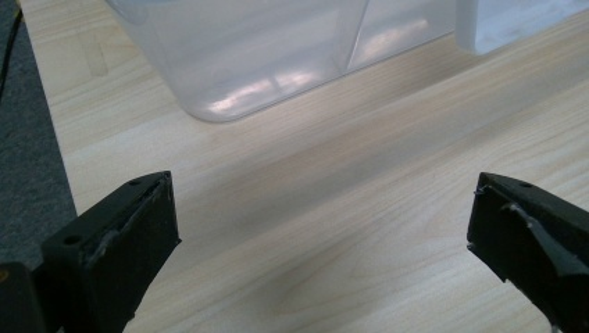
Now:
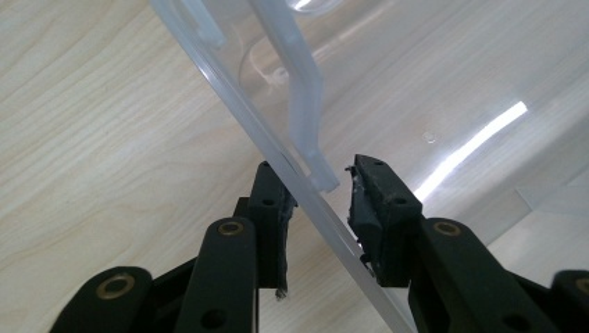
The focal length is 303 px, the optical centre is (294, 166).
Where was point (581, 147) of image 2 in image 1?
out of view
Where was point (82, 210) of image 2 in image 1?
out of view
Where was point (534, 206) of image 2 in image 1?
out of view
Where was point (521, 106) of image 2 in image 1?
out of view
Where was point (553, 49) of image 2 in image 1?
out of view
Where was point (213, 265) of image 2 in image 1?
on the gripper
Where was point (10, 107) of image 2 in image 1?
out of view
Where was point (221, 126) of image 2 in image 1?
out of view
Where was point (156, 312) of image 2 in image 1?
on the gripper
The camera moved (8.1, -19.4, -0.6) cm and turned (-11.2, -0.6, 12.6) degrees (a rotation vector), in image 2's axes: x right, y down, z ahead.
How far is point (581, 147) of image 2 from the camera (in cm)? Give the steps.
In image 1: out of view, so can't triangulate
Depth by eye ≈ 17.3 cm
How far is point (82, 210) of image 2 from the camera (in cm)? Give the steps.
In image 1: out of view, so can't triangulate
Depth by eye ≈ 17.9 cm
